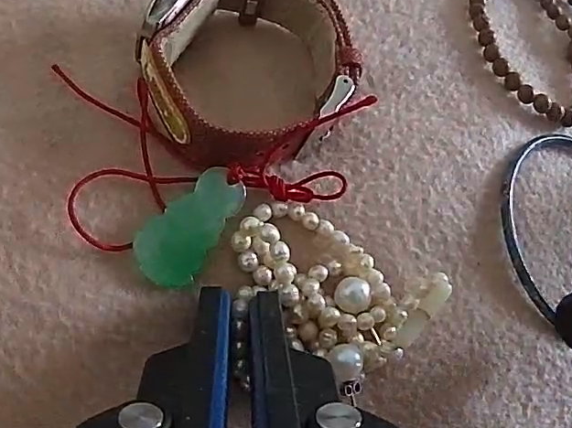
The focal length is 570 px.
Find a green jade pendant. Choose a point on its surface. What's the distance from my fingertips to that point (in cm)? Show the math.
Where the fingertips would meet: at (233, 310), depth ~ 13.1 cm
Green jade pendant: at (183, 241), depth ~ 12.3 cm
Forward = object depth - fingertip depth = 12.3 - 13.1 = -0.8 cm
Right of the fingertips ~ -1.1 cm
Down from the fingertips ~ -1.8 cm
Total distance = sqrt(forward**2 + right**2 + down**2) = sqrt((-0.8)**2 + (-1.1)**2 + (-1.8)**2) = 2.3 cm
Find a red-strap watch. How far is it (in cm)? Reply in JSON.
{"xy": [242, 53], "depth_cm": 15.9}
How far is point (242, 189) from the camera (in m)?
0.133
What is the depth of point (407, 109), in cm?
16.2
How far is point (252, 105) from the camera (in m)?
0.150
